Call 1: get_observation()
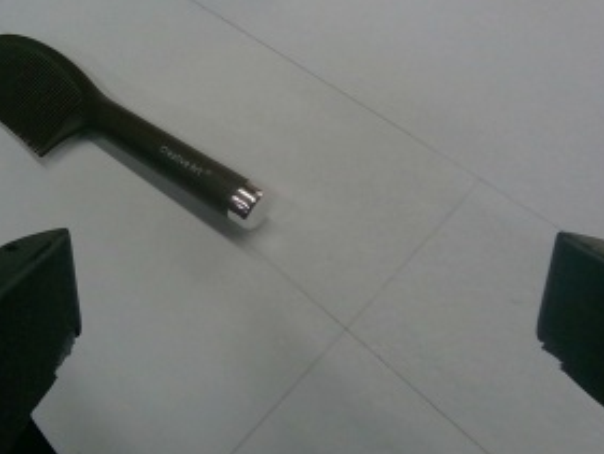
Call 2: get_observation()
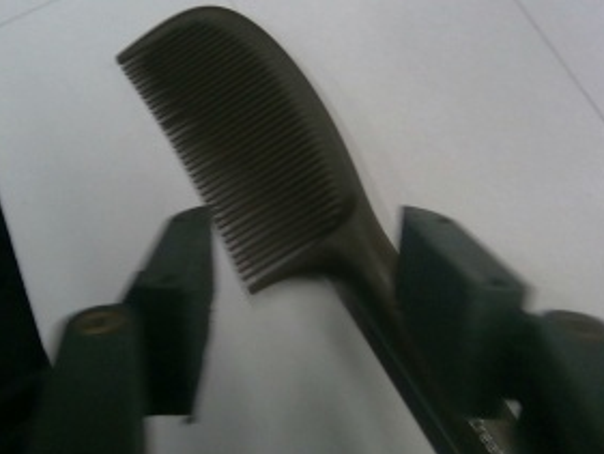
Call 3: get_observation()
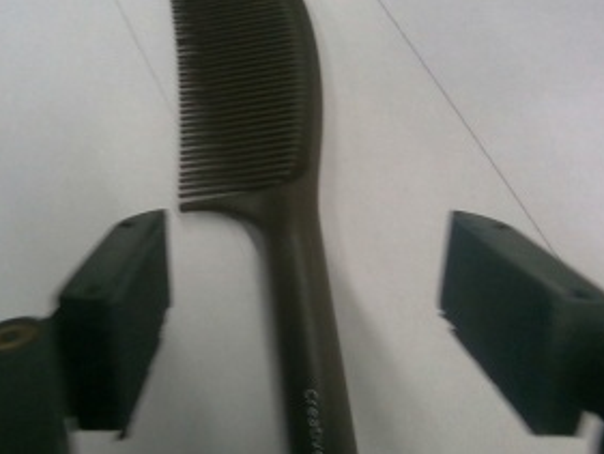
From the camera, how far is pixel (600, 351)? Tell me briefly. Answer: Roughly 7.0 centimetres.
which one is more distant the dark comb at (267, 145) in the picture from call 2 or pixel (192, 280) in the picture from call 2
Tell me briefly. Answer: The dark comb at (267, 145) in the picture from call 2 sits farther back.
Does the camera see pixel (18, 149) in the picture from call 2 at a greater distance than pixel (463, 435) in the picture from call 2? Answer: yes
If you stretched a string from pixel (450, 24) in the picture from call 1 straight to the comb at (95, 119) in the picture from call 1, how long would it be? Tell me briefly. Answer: Roughly 19.6 centimetres.
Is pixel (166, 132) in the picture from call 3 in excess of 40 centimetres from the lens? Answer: no
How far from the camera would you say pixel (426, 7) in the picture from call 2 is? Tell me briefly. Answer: Roughly 17.4 centimetres from the viewpoint.
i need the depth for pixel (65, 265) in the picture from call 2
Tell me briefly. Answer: About 15.5 centimetres.
